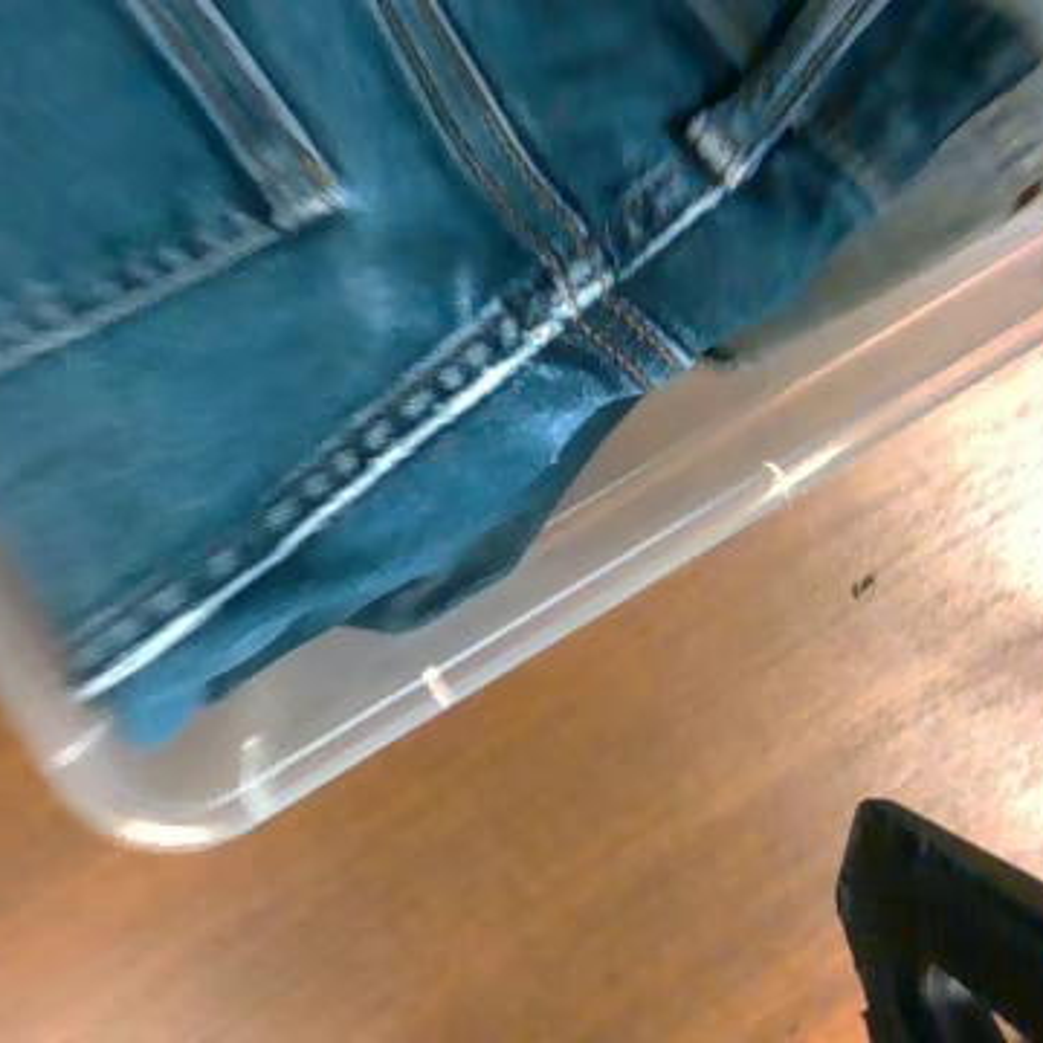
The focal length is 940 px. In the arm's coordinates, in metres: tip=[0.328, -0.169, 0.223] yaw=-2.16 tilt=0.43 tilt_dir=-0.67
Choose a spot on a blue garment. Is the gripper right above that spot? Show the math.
Blue garment: pixel (253, 259)
Going straight down, the gripper lands at: (370, 674)
Offset right in the picture ≈ -0.025 m
Offset up in the picture ≈ 0.082 m
Picture right, in the arm's axes = (cos(yaw), sin(yaw)) = (cos(-2.16), sin(-2.16)) = (-0.556, -0.831)
Picture up, in the arm's axes = (-sin(yaw), cos(yaw)) = (0.831, -0.556)
Move = offset right × picture right + offset up × picture up = -0.025 × (-0.556, -0.831) + 0.082 × (0.831, -0.556) = (0.082, -0.025) m
New position = tip + move = (0.328, -0.169) + (0.082, -0.025) = (0.410, -0.194) m
Distance to move = √(0.082² + (-0.025)²) = 0.086 m
Lined up (within 0.02 m)? 0.086 ≥ 0.02, so no
